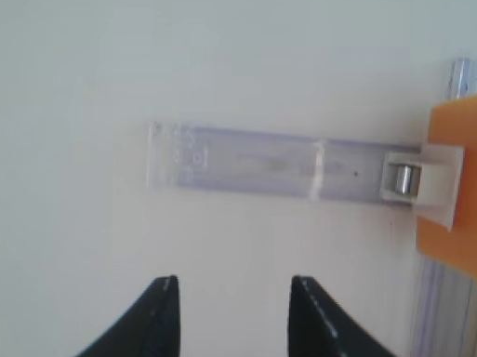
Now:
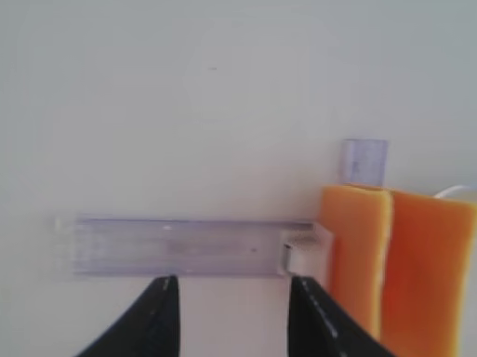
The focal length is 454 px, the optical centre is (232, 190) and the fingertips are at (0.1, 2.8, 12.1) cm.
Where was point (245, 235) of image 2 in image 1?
[347, 157]
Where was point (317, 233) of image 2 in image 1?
[431, 154]
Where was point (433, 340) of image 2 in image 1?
out of view
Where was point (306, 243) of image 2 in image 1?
[422, 161]
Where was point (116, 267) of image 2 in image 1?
[217, 181]
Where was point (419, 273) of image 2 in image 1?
out of view
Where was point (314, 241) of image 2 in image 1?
[429, 161]
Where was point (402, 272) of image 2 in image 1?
out of view
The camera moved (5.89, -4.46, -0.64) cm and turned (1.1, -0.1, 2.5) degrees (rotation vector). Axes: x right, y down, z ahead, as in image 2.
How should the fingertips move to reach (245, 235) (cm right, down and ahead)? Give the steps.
In image 1: (347, 157)
Lens distortion: small
Without the rotation = (347, 157) rotated by (-1.1, 0.1, -2.5) degrees = (346, 161)
Disparity in x = 346 - 245 = 101 px
Pixels from centre = 346 - 232 = 114 px
Depth = (focal length * move right - pixels from centre * move ahead) / disparity = (454 * 5.89 - 114 * (-0.64)) / 101 = (2674.06 - (-72.96)) / 101 = 2747.02 / 101 = 27.2 cm
Right of the camera = (x - centre x) * depth / focal length = (245 - 232) * 27.2 / 454 = 0.8 cm
Down from the camera = (y - centre y) * depth / focal length = (235 - 190) * 27.2 / 454 = 2.7 cm
From the fingertips = (right, down, depth) - fingertips = (0.8, 2.7, 27.2) - (0.1, 2.8, 12.1) = (0.7, -0.1, 15.1) cm
Between the fingers? no
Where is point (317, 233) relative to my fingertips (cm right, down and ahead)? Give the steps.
In image 1: (431, 154)
Lens distortion: small
Without the rotation = (431, 154) rotated by (-1.1, 0.1, -2.5) degrees = (430, 154)
Disparity in x = 430 - 317 = 113 px
Pixels from centre = 430 - 232 = 198 px
Depth = (focal length * move right - pixels from centre * move ahead) / disparity = (454 * 5.89 - 198 * (-0.64)) / 113 = (2674.06 - (-126.72)) / 113 = 2800.78 / 113 = 24.8 cm
Right of the camera = (x - centre x) * depth / focal length = (317 - 232) * 24.8 / 454 = 4.6 cm
Down from the camera = (y - centre y) * depth / focal length = (233 - 190) * 24.8 / 454 = 2.3 cm
From the fingertips = (right, down, depth) - fingertips = (4.6, 2.3, 24.8) - (0.1, 2.8, 12.1) = (4.5, -0.5, 12.7) cm
Between the fingers? no
